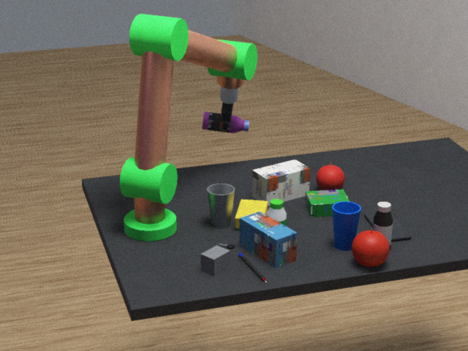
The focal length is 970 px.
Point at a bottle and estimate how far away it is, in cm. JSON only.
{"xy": [383, 221], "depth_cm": 220.8}
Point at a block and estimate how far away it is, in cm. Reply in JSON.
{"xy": [215, 260], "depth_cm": 212.4}
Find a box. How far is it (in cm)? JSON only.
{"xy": [281, 181], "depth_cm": 245.7}
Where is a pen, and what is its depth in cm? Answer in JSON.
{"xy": [251, 267], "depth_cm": 215.9}
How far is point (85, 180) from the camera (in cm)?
260.4
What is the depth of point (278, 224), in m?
2.21
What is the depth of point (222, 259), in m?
2.14
